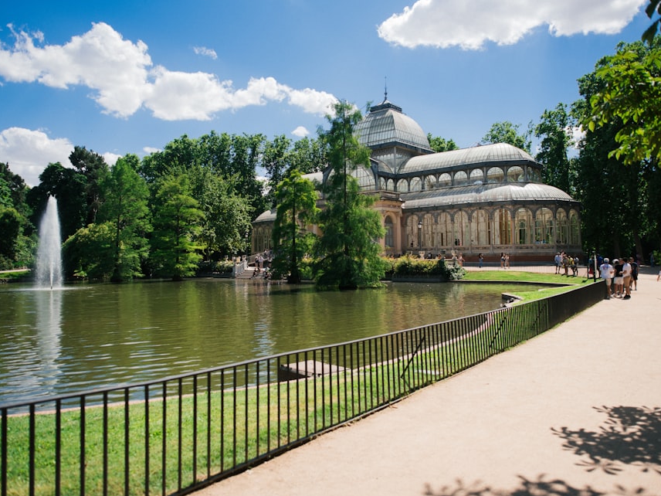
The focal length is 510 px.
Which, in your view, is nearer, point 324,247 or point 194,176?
point 324,247

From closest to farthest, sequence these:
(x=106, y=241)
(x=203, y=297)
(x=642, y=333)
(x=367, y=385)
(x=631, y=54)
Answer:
(x=631, y=54), (x=367, y=385), (x=642, y=333), (x=203, y=297), (x=106, y=241)

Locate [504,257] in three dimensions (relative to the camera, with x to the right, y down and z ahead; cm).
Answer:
(1489, 82, 4417)

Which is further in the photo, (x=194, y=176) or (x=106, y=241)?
(x=194, y=176)

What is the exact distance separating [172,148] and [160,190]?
3348 cm

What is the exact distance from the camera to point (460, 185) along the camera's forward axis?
5599 centimetres

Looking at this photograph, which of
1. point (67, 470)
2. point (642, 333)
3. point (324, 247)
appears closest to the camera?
point (67, 470)

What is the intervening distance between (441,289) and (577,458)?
2590 cm

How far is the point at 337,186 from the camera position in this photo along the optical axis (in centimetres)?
3291

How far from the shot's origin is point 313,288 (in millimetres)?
33559

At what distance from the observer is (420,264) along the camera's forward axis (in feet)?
124

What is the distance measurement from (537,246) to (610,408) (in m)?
44.1

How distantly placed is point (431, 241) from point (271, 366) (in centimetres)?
4481

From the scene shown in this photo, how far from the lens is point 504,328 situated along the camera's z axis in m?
10.8

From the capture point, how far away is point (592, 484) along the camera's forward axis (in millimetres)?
4314

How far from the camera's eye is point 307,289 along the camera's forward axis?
33144 mm

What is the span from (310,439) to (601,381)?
4.88 meters

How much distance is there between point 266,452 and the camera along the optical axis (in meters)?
4.98

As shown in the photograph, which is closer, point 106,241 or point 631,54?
point 631,54

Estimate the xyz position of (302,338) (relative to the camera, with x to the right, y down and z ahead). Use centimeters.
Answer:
(-76, 241, 1370)

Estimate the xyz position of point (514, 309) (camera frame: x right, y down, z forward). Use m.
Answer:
(4.08, 1.36, 11.45)

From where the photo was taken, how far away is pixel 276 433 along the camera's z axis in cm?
554

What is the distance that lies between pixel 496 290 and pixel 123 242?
3361cm
